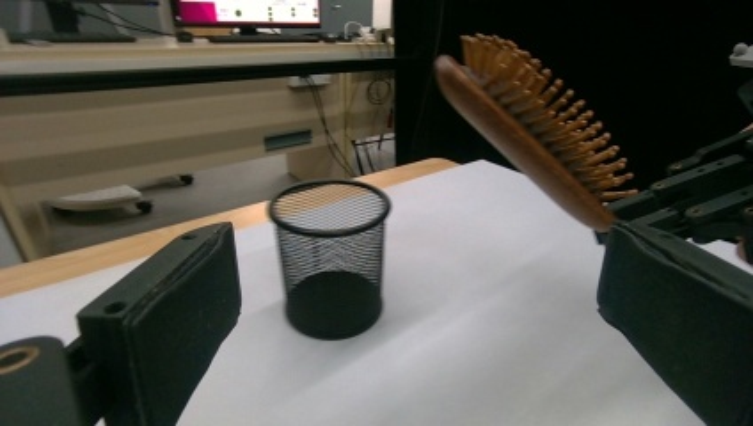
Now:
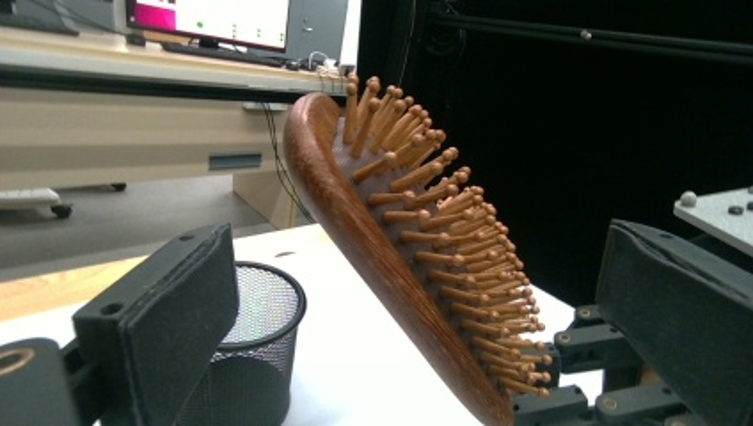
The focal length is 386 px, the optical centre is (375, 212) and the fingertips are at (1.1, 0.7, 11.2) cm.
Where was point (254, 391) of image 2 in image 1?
[347, 295]
